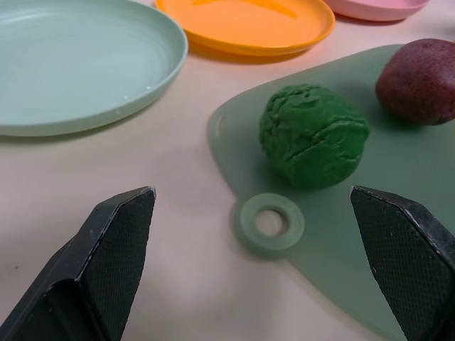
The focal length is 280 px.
How far should the jaws open to grab the green ball (cm)? Answer in JSON.
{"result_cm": 6}
